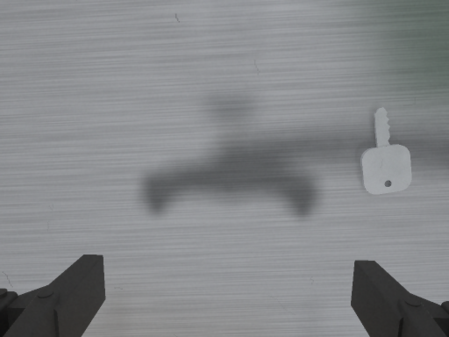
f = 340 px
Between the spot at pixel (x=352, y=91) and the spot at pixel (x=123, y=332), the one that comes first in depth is the spot at pixel (x=352, y=91).
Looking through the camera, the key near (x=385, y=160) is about 0.19m away.
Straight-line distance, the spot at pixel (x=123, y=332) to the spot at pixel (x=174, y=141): 0.13m.
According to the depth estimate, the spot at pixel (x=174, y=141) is 0.19m from the camera.
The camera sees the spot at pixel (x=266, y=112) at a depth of 0.19m.
